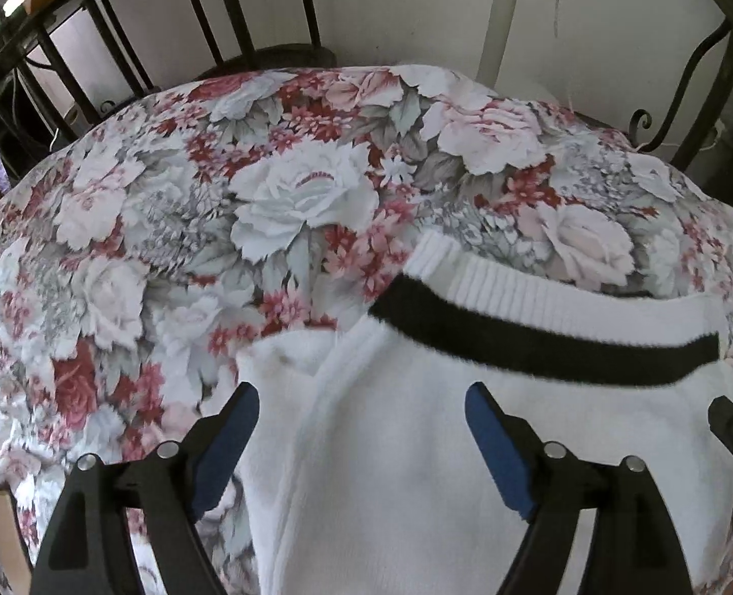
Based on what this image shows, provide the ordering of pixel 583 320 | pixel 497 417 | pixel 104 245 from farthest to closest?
pixel 104 245 → pixel 583 320 → pixel 497 417

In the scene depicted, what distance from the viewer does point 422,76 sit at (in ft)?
0.665

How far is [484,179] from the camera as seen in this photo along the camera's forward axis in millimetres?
179

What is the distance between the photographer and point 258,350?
5.78 inches

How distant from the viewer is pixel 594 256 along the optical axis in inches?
5.89

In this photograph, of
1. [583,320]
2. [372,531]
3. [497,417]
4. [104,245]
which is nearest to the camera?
[497,417]

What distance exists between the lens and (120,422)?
0.145 metres

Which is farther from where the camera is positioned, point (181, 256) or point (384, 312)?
point (181, 256)

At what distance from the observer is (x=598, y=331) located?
148 millimetres

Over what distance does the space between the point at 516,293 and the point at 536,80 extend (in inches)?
22.69

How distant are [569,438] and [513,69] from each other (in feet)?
2.073

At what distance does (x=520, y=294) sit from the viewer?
6.13 inches

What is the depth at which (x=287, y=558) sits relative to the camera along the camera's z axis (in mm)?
114

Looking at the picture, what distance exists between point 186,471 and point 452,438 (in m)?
0.122

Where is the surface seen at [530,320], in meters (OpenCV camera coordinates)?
(0.091, 0.012, 0.154)

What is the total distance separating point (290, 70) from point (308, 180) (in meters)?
0.121

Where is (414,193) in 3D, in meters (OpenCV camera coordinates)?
(0.029, -0.063, 0.180)

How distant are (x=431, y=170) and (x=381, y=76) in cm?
10.2

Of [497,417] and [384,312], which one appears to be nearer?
[497,417]

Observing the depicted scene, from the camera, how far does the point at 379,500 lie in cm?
12.9

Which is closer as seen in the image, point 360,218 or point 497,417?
point 497,417

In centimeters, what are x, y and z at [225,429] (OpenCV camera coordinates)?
(-4.1, 3.9, 7.9)

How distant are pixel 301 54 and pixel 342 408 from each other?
62.9 cm
